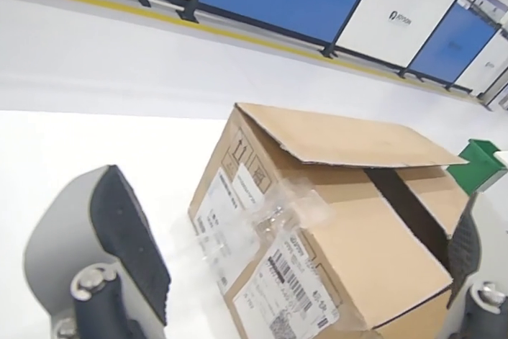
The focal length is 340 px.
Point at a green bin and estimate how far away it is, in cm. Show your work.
Pixel: (483, 167)
Opposite edges: (463, 149), (491, 181)
Apparent size = sqrt((491 - 463)**2 + (181 - 149)**2) = 43 px
Real size ~ 23.6 cm
Distance from the camera = focal length * real size / apparent size = 340 * 23.6 / 43 = 186.6 cm
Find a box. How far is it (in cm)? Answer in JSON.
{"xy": [324, 222], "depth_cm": 27.6}
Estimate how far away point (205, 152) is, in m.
0.517
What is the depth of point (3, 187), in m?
0.329
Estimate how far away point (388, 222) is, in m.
0.313
